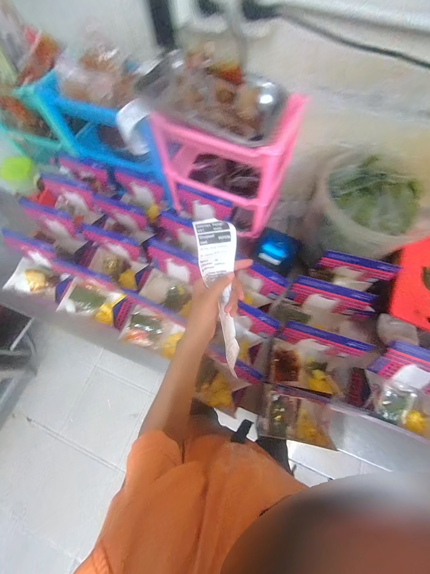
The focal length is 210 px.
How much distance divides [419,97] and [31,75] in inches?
38.08

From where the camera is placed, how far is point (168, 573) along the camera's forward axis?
0.133 m

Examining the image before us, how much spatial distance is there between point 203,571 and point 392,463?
1.971 feet

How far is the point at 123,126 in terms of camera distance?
1.597 feet

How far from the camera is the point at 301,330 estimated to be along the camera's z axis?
474 millimetres

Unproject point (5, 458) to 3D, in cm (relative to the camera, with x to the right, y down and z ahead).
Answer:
(-113.4, 92.8, 116.2)

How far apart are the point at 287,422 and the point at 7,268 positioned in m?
1.118

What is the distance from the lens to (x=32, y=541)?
118.1cm

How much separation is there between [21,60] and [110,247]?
1.780ft

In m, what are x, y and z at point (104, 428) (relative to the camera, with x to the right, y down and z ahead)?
(-0.654, 0.839, 1.270)

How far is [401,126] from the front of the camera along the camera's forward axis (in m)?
0.474

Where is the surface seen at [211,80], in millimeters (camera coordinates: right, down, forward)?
(-7, -428, 445)

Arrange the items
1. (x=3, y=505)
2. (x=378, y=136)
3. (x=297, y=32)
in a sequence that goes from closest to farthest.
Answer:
(x=297, y=32)
(x=378, y=136)
(x=3, y=505)

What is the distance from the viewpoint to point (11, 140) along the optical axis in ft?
2.365

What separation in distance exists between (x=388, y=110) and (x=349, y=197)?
0.176 meters

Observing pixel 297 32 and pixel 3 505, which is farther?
pixel 3 505

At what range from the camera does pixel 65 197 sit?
2.251 feet

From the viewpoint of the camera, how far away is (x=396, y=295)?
1.789 feet

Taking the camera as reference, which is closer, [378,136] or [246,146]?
[246,146]

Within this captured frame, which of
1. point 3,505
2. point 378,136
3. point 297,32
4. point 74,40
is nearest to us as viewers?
point 297,32

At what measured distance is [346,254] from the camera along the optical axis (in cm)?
53.2

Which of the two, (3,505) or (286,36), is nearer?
(286,36)

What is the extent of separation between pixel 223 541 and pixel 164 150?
66.2cm
